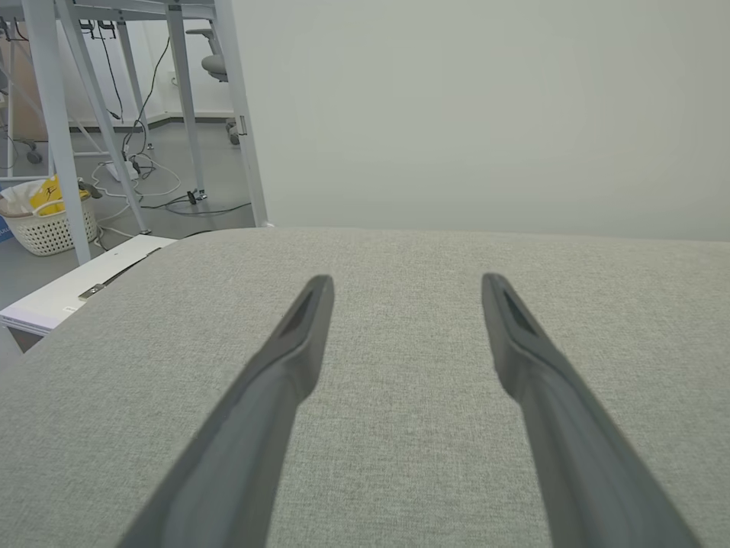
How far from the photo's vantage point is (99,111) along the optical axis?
3.865ft

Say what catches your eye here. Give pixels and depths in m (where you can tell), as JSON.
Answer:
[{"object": "grey office chair", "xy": [213, 63]}, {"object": "white lattice basket", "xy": [45, 227], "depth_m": 1.233}]

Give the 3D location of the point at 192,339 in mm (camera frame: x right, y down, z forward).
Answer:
(-141, 53, 318)

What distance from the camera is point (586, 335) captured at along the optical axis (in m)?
0.29

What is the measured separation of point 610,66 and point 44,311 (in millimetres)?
1056

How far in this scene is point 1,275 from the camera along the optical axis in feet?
4.00

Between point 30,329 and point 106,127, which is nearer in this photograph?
point 30,329

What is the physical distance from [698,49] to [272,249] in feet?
2.22

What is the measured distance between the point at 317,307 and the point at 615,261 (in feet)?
1.35

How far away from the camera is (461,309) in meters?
0.32

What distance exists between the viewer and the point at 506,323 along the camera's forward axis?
8.5cm

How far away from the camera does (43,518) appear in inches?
8.20

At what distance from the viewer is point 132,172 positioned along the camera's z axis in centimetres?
191.7

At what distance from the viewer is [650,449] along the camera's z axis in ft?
0.69

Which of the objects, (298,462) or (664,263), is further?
(664,263)

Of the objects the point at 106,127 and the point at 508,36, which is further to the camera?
the point at 106,127

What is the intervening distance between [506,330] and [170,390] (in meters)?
0.27

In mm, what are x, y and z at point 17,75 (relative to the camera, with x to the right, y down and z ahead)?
(-1883, -1077, 2008)
